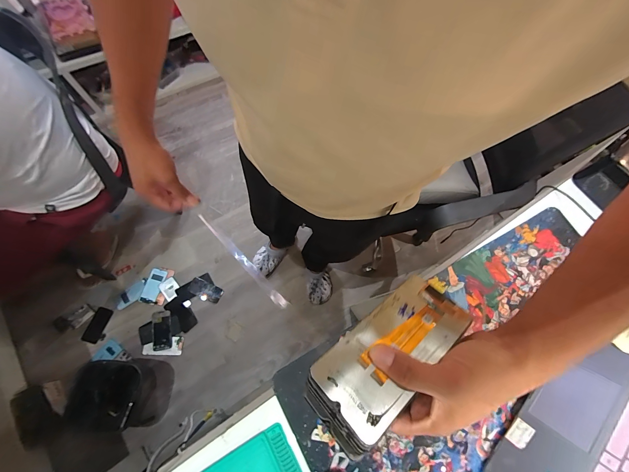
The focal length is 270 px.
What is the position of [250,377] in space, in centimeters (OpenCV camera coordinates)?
(-27.1, 60.5, 115.1)

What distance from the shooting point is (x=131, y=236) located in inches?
49.18

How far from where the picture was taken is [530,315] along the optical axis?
247mm

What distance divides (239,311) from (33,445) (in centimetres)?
87.2

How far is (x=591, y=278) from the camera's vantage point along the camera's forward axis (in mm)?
227

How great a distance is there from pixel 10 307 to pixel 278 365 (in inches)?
42.16

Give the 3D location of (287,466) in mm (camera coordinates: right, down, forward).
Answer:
(-40, 346, 404)

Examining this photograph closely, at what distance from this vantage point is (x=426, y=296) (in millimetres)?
279

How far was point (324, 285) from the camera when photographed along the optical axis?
119.5cm

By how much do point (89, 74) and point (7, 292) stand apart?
1084 mm

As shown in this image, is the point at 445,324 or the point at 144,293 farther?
the point at 144,293

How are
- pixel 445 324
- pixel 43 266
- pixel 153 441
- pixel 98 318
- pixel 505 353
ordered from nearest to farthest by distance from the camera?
pixel 505 353, pixel 445 324, pixel 43 266, pixel 153 441, pixel 98 318

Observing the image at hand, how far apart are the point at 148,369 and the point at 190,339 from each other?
0.192m

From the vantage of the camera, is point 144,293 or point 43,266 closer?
point 43,266

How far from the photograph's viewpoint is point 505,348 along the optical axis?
9.10 inches

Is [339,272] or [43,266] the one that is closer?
[43,266]

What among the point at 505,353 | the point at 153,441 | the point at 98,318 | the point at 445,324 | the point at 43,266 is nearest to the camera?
the point at 505,353

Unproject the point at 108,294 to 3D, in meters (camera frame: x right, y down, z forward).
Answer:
(-0.909, 0.259, 1.190)

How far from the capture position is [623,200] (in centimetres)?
24.9

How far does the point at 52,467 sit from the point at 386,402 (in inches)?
60.16

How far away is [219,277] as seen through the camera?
4.062 ft

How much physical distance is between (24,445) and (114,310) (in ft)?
1.707

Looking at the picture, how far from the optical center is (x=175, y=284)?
3.945 feet
